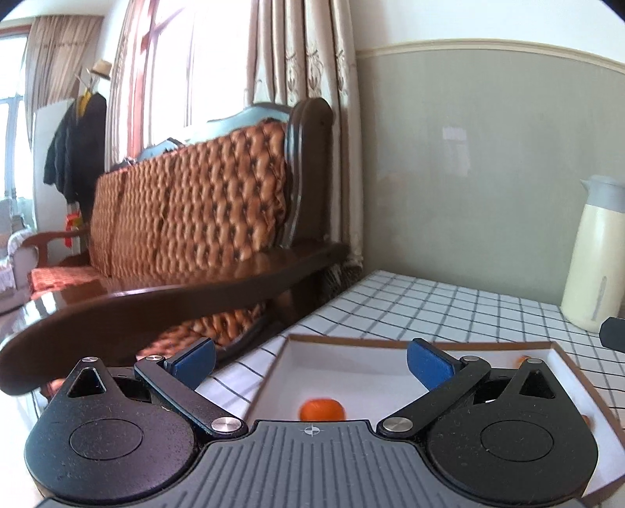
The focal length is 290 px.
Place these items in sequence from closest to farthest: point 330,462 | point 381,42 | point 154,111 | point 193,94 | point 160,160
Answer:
point 330,462 < point 381,42 < point 160,160 < point 193,94 < point 154,111

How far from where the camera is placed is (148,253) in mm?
875

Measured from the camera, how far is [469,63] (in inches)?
17.72

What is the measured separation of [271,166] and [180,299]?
376 mm

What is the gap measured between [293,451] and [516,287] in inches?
25.20

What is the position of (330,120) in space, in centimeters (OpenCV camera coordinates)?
(4.1, -34.4, 60.9)

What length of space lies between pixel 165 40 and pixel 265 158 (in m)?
1.58

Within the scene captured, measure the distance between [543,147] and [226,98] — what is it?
1090 mm

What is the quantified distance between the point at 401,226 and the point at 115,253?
1.15m

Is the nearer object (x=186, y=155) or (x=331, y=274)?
(x=331, y=274)

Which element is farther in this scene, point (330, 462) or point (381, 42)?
point (381, 42)

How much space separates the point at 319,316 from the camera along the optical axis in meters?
0.45

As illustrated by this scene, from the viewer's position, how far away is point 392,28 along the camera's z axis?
52.9cm

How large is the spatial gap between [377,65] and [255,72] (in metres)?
0.34

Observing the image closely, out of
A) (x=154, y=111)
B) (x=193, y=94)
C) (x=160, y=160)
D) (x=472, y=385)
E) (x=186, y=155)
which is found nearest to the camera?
(x=472, y=385)

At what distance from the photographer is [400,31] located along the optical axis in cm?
52.1

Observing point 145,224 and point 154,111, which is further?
point 154,111

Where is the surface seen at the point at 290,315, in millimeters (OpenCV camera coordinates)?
(-43, 90, 571)

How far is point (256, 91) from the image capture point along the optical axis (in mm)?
688

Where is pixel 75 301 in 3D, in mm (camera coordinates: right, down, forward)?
(-238, 31, 222)

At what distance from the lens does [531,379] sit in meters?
0.07

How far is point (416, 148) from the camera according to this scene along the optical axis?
582 mm

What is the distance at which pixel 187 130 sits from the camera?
3.844 feet
